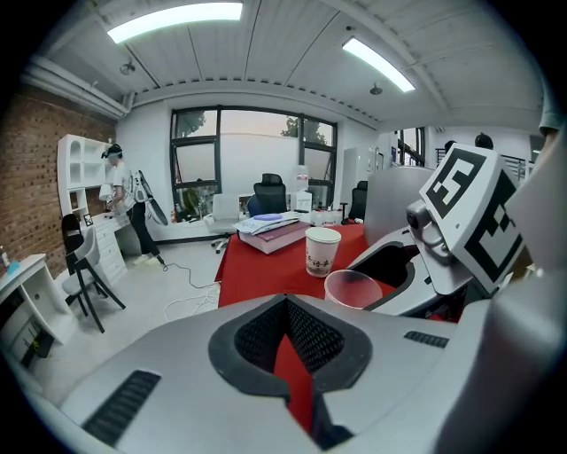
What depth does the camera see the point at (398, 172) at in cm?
20

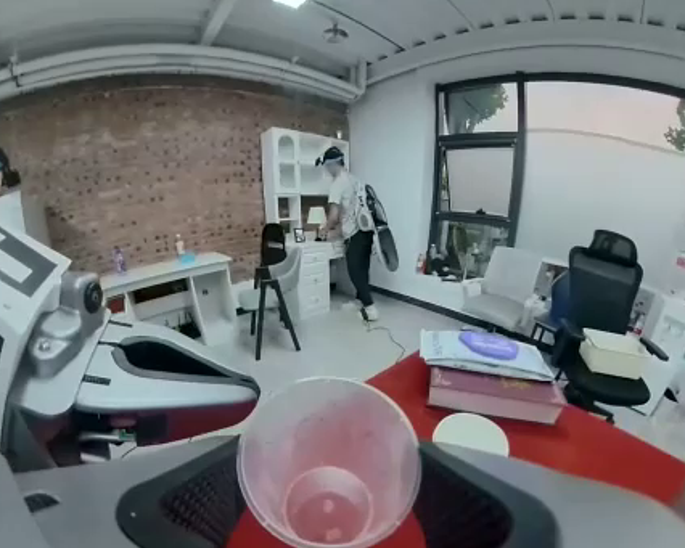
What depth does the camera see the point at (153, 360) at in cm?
13

